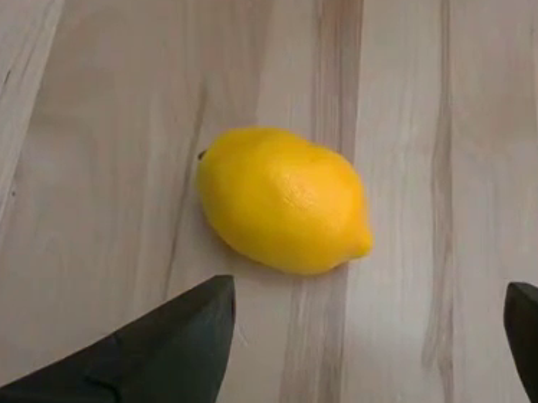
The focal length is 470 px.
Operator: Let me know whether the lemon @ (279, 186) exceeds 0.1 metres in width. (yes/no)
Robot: No.
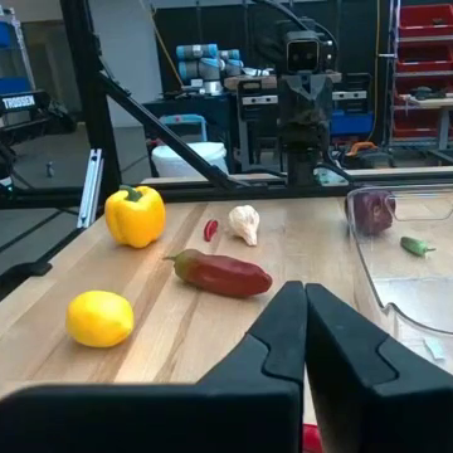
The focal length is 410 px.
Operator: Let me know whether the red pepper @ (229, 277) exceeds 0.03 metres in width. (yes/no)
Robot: Yes.
